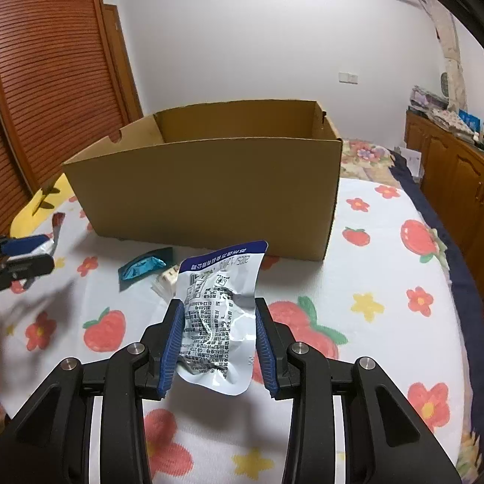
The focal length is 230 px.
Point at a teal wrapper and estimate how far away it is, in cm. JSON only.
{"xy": [145, 266], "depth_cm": 23.0}
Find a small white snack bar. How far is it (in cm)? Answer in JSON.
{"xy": [167, 281], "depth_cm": 20.9}
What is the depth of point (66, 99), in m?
0.697
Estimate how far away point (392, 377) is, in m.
0.113
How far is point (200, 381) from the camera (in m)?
0.096
